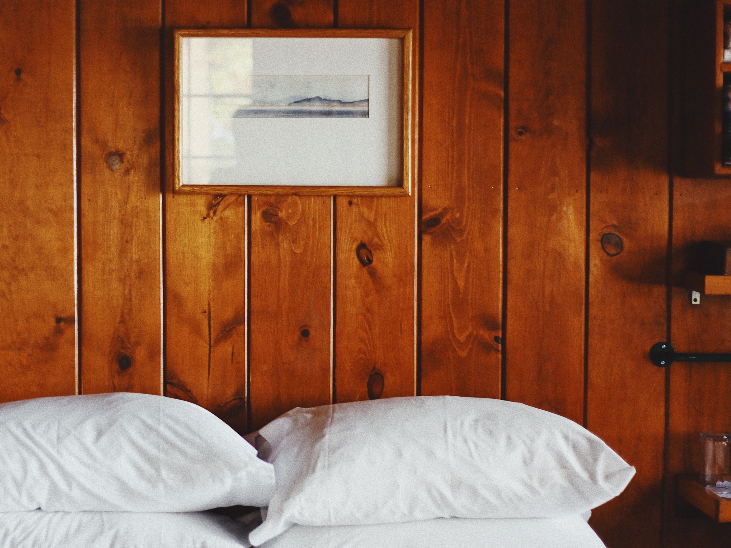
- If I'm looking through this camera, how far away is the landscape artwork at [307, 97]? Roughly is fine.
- 71 inches
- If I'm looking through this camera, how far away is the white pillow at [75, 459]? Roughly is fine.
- 62 inches
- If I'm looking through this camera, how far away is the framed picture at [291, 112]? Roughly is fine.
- 71 inches
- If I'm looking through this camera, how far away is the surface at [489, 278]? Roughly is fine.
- 72 inches
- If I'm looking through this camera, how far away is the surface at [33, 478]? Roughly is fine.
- 61 inches
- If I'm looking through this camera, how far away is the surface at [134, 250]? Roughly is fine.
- 72 inches
